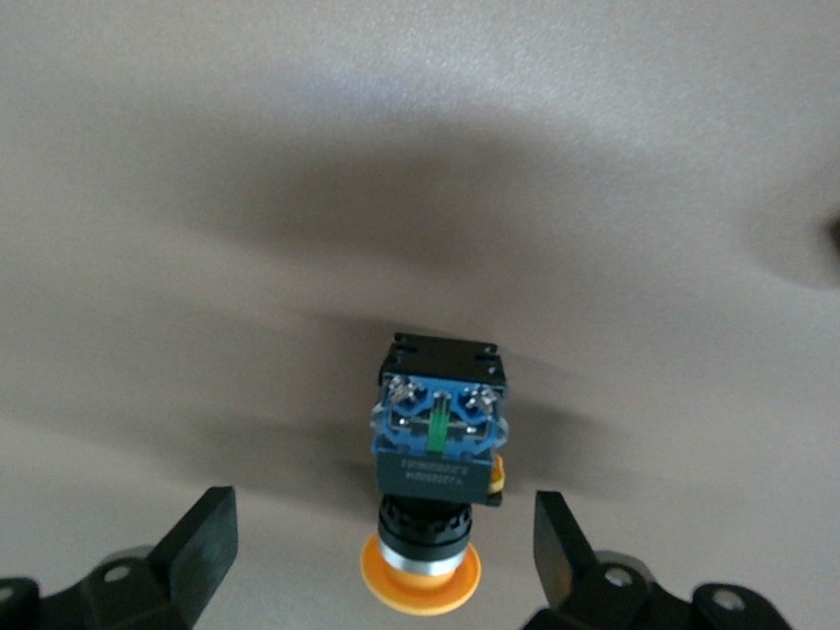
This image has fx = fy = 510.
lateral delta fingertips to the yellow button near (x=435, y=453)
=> Close to 14 mm right.
